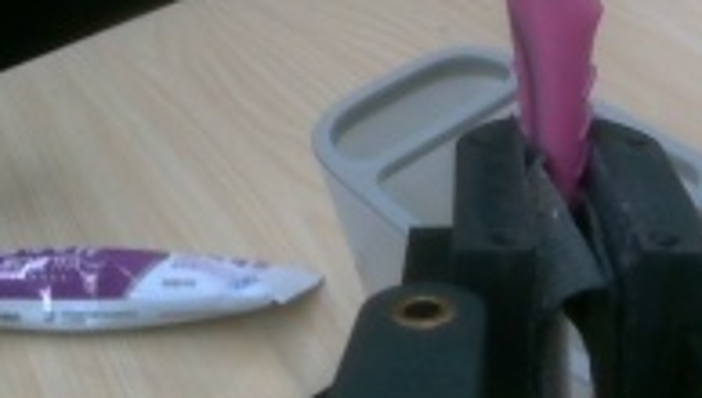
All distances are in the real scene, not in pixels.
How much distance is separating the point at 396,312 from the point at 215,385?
27.7 cm

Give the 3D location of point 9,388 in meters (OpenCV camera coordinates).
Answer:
(-0.139, 0.078, 0.361)

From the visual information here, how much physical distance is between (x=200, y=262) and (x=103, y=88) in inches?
8.74

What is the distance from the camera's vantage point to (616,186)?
0.085m

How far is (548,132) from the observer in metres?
0.096

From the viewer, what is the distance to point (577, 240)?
0.087 metres

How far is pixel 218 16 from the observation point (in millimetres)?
572

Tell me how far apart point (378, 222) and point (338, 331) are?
122 mm

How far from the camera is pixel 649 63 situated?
0.432m

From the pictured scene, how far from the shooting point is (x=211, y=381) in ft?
1.108

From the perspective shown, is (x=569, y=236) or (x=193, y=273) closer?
(x=569, y=236)

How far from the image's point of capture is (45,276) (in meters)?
0.371

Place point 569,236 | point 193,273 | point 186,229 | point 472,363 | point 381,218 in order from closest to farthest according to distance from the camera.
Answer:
point 472,363
point 569,236
point 381,218
point 193,273
point 186,229

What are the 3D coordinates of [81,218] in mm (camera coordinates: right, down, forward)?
(-136, 9, 434)

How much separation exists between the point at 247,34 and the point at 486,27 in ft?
0.536

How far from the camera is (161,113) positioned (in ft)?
1.613

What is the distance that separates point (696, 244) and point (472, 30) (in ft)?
1.429

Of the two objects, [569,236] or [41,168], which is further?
[41,168]

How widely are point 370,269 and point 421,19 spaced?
28.4 centimetres

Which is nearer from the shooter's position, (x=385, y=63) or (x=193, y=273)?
(x=193, y=273)

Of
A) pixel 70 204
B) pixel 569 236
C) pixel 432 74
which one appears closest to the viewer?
pixel 569 236

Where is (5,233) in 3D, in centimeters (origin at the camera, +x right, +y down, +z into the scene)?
(-17.5, 1.6, 43.9)

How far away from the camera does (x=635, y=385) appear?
2.99 inches
